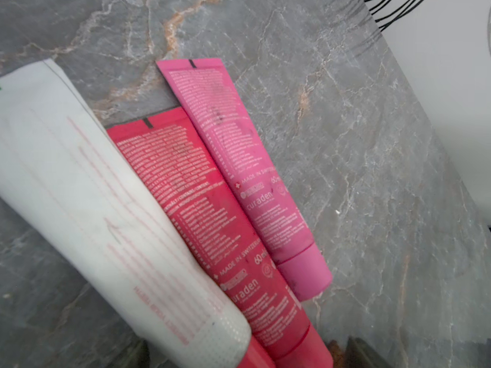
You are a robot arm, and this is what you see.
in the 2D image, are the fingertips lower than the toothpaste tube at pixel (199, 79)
yes
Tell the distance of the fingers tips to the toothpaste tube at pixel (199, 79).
roughly 5.4 inches
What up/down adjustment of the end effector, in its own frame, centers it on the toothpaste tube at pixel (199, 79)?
3.3 inches up
